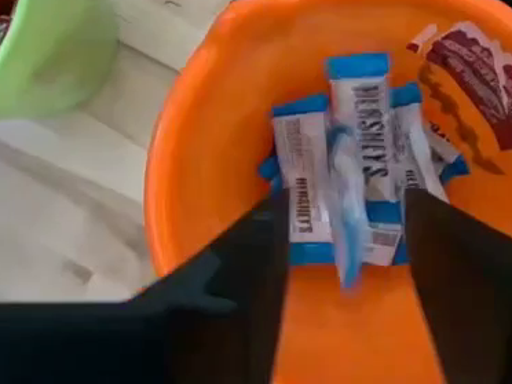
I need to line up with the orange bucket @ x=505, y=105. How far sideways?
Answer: About 2.8 in to the right, I think.
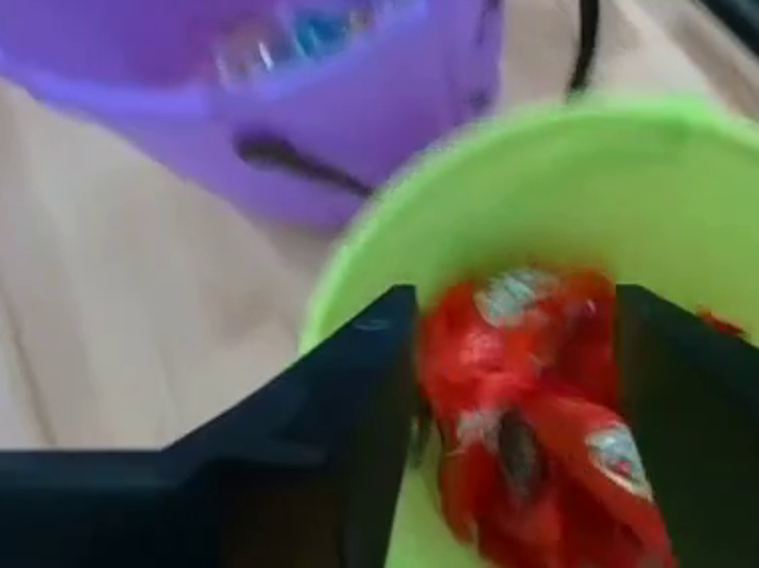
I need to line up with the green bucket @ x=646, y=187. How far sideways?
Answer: About 1.6 in to the right, I think.
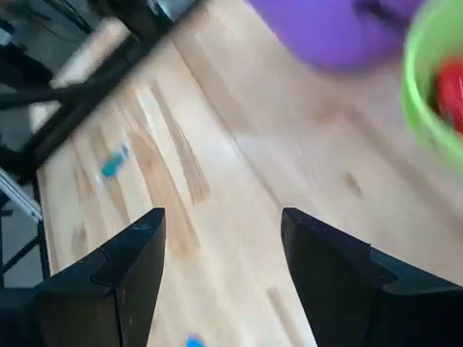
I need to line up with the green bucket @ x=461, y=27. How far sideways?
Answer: About 6.4 in to the right, I think.
